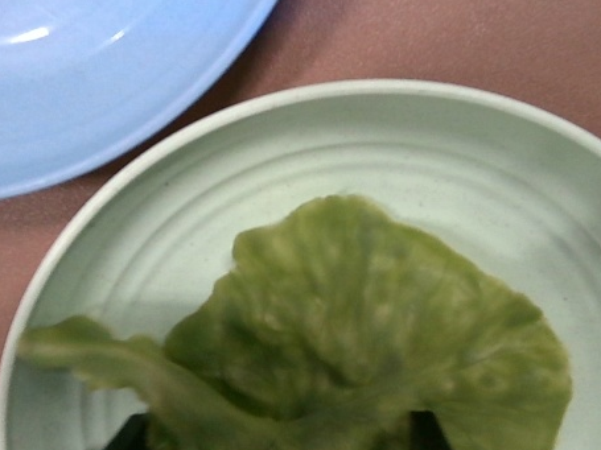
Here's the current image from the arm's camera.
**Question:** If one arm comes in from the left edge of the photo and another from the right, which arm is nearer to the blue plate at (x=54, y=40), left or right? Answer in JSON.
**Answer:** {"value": "left"}

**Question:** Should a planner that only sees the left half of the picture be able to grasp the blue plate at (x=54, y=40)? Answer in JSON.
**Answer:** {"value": "yes"}

